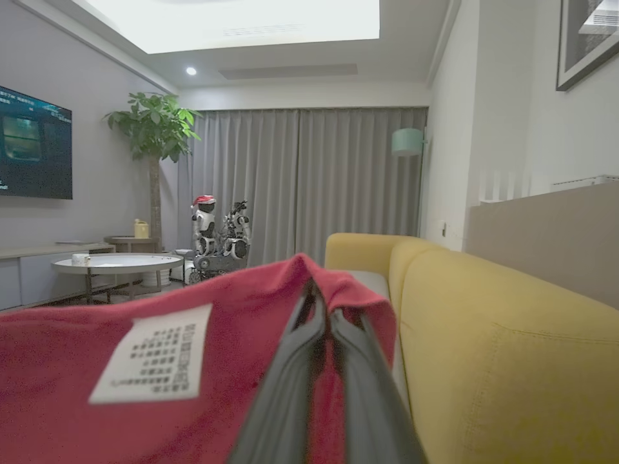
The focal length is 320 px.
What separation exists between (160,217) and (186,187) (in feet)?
2.179

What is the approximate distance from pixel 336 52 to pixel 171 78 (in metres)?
1.961

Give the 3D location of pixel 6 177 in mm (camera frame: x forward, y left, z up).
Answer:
(2216, 2046, 368)

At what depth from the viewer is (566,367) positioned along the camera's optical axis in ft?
1.223

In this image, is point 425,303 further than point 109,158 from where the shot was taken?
No

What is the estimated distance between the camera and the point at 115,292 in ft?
9.312

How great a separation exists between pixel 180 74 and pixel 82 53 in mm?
1038

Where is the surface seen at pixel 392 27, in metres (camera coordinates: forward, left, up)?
(2.646, -0.672, 1.654)

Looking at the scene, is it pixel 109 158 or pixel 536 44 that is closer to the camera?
pixel 536 44

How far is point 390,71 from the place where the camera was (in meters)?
3.331

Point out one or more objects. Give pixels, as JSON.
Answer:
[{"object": "white care label", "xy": [155, 361]}]

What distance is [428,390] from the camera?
56.7cm

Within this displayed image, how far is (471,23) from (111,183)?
3.181m

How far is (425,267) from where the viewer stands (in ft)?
3.651

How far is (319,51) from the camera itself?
3.062 m

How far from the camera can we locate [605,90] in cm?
103.3

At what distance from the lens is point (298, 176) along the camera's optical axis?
382.2cm

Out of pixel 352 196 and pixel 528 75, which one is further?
pixel 352 196
